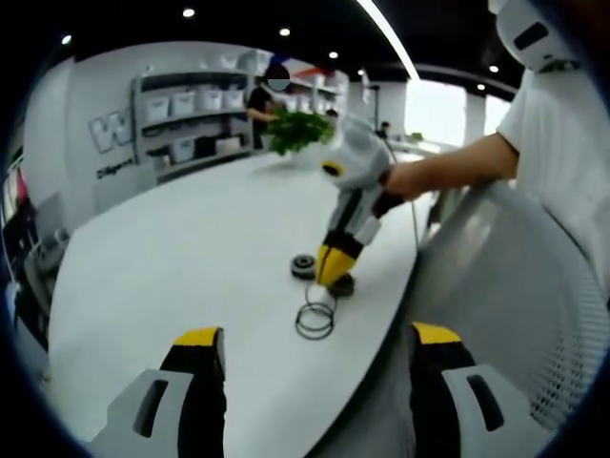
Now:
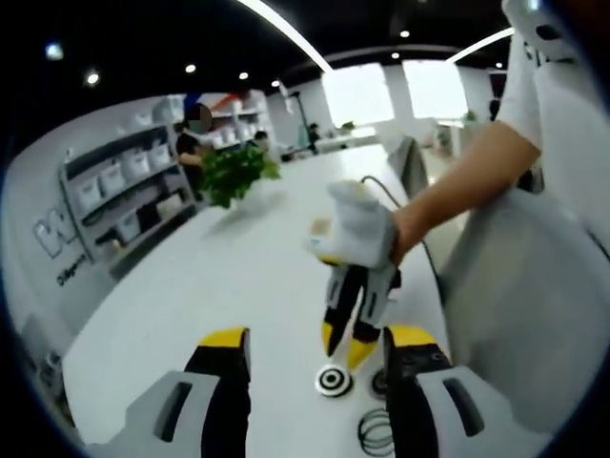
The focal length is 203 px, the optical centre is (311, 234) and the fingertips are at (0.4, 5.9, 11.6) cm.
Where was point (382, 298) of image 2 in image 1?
[366, 210]
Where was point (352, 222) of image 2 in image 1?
[352, 136]
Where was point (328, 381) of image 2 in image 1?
[301, 262]
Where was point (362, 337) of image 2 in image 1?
[343, 247]
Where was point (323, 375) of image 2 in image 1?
[298, 258]
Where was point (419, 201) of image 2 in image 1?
[421, 163]
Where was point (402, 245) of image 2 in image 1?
[398, 185]
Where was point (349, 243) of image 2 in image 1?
[348, 153]
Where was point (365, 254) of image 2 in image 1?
[359, 165]
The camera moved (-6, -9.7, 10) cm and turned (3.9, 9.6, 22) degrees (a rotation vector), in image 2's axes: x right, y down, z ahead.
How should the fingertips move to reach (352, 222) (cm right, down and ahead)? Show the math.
In image 1: (352, 136)
Lens distortion: small
With the camera's turn undone = (352, 136) rotated by (-3.9, -9.6, -22) degrees = (282, 151)
Parallax in y = 151 − 222 = -71 px
Pixels from centre = 151 − 234 = -83 px
Depth = (focal length × move down − pixels from centre × move ahead) ÷ parallax = (203 × (-9.7) − (-83) × 10) ÷ (-71) = (-1969.1 − (-830)) ÷ (-71) = -1139.1 ÷ (-71) = 16.0 cm
Right of the camera = (x − centre x) × depth ÷ focal length = (352 − 311) × 16.0 ÷ 203 = 3.2 cm
Down from the camera = (y − centre y) × depth ÷ focal length = (222 − 234) × 16.0 ÷ 203 = -0.9 cm
Offset = (right, down, depth) − fingertips = (3.2, -0.9, 16.0) − (0.4, 5.9, 11.6) = (2.8, -6.8, 4.4) cm
If I closed now, would that point be between the fingertips? no
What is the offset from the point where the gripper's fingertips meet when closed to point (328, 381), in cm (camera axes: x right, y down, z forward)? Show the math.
In image 1: (301, 262)
Lens distortion: too large to triangulate
Estimated depth ≈ 19.0 cm
Right of the camera ≈ 1.9 cm
Down from the camera ≈ 16.9 cm
Offset = (right, down, depth) − fingertips = (1.9, 16.9, 19.0) − (0.4, 5.9, 11.6) = (1.5, 11.0, 7.4) cm
If I closed now, would that point be between the fingertips? no
